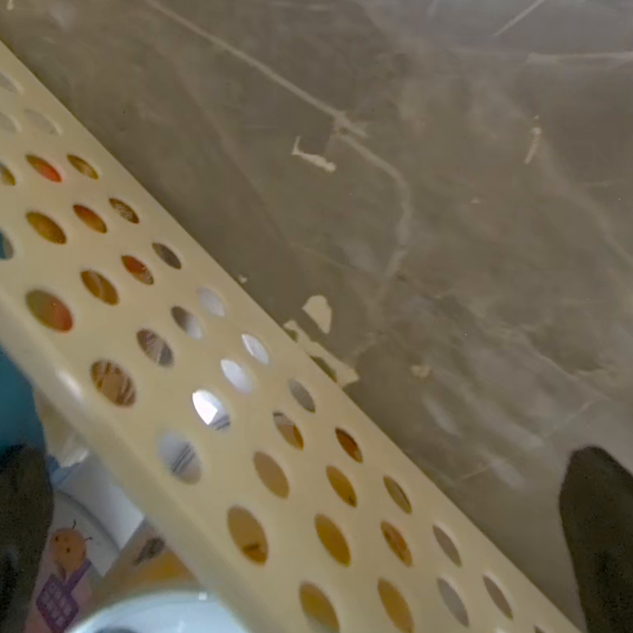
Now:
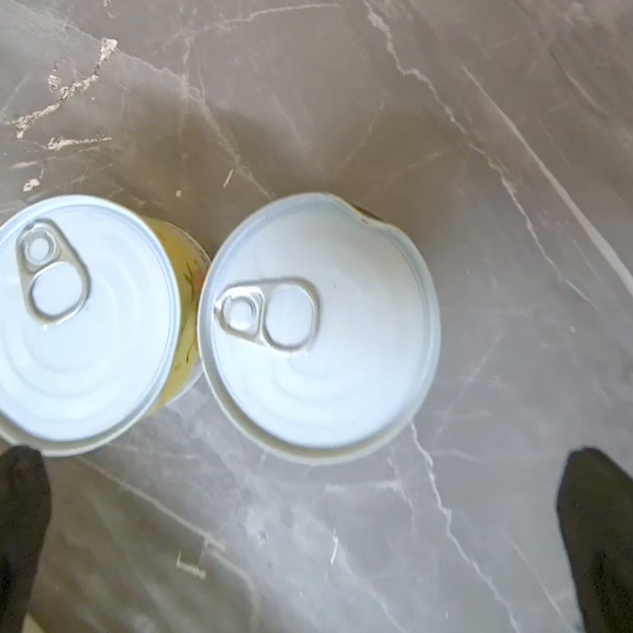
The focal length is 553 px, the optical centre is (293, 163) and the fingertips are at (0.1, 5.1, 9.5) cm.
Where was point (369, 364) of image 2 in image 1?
out of view
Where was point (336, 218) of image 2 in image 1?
out of view
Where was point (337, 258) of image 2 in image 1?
out of view
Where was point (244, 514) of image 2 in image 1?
[398, 88]
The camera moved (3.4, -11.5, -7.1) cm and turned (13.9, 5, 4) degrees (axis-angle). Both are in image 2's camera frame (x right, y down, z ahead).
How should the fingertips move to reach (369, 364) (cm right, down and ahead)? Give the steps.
Match in image 1: out of view, so can't triangulate
Estimated depth ≈ 17.0 cm
Right of the camera ≈ 2.3 cm
Down from the camera ≈ 5.8 cm
Offset = (right, down, depth) - fingertips = (2.3, 5.8, 17.0) - (0.1, 5.1, 9.5) = (2.2, 0.7, 7.5) cm
Between the fingers? no
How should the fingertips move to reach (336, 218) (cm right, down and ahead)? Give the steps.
Match in image 1: out of view, so can't triangulate
Estimated depth ≈ 17.8 cm
Right of the camera = (x - centre x) × depth / focal length = (336 - 293) × 17.8 / 553 = 1.4 cm
Down from the camera = (y - centre y) × depth / focal length = (218 - 163) × 17.8 / 553 = 1.8 cm
Offset = (right, down, depth) - fingertips = (1.4, 1.8, 17.8) - (0.1, 5.1, 9.5) = (1.3, -3.3, 8.3) cm
Between the fingers? no
